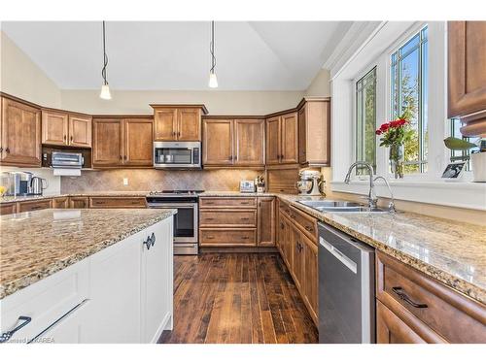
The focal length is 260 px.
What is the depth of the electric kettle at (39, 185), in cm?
387.5
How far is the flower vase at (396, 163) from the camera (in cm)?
204.0
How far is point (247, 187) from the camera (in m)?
4.379
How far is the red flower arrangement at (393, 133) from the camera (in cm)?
197.4
